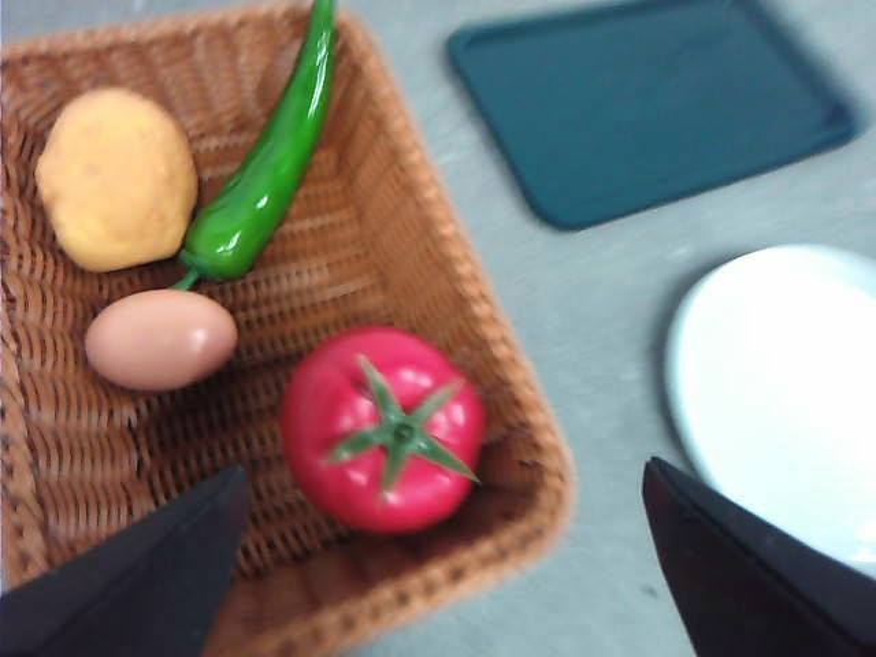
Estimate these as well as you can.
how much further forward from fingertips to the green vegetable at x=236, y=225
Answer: Approx. 18.5 cm.
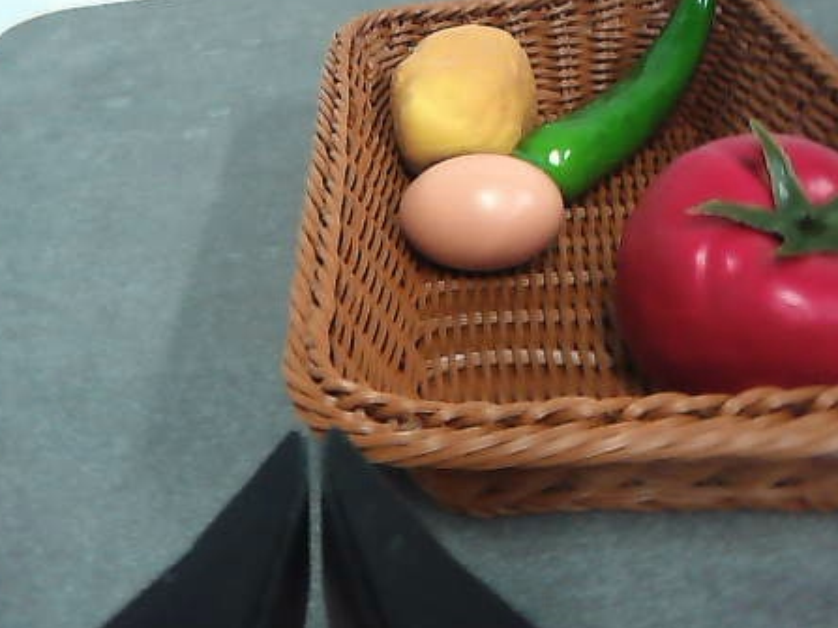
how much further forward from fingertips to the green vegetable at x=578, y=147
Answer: Approx. 23.1 cm.
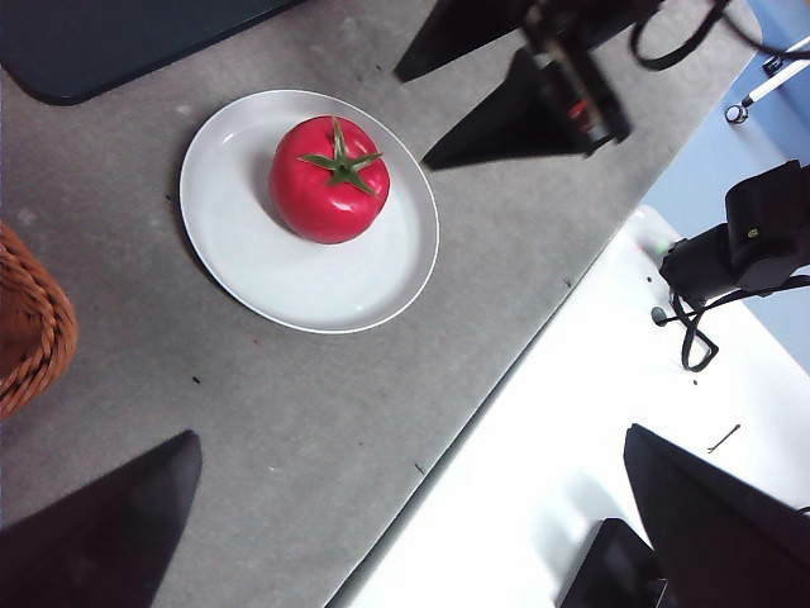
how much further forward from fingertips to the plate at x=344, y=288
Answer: Approx. 28.7 cm.
